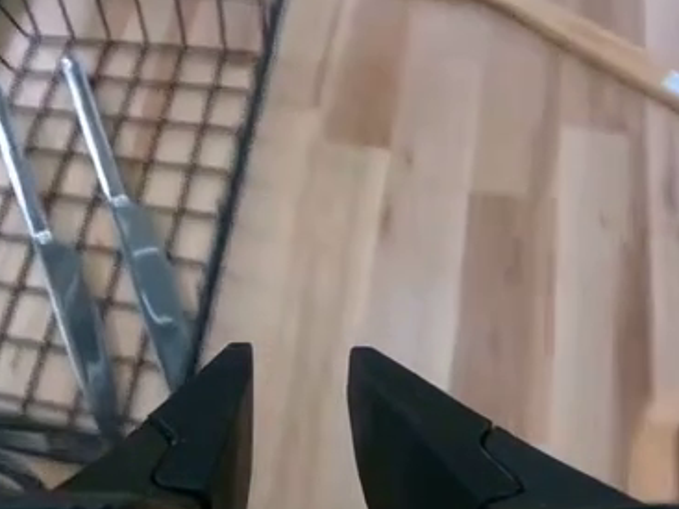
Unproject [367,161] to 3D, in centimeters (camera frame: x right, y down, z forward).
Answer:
(1.4, -5.0, 33.6)

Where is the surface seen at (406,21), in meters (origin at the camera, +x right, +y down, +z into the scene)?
(0.039, -0.142, 0.382)

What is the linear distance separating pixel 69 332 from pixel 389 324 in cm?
15.8

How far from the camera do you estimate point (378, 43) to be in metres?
0.374

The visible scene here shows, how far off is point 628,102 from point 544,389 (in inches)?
6.83

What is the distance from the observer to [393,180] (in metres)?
0.331

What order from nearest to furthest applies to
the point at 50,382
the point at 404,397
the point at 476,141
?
the point at 404,397 → the point at 50,382 → the point at 476,141

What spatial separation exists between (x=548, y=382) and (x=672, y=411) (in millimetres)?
50

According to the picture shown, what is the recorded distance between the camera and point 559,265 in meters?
0.312

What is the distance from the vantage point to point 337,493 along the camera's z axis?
260 mm

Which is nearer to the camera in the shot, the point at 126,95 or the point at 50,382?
the point at 50,382

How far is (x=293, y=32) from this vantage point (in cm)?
37.6

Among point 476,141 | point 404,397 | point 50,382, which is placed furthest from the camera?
point 476,141

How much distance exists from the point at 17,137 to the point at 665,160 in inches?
13.97

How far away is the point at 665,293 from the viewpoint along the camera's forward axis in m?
0.307

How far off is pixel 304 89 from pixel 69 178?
0.479 ft

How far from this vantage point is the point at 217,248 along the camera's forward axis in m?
0.303

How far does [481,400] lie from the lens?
0.281m

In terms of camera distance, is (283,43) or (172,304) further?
(283,43)

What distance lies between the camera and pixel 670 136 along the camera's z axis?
34.8cm

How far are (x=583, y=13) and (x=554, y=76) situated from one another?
0.175 ft

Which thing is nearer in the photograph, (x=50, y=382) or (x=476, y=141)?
(x=50, y=382)

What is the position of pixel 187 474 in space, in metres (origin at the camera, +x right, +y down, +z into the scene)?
(-0.016, 0.023, 0.060)
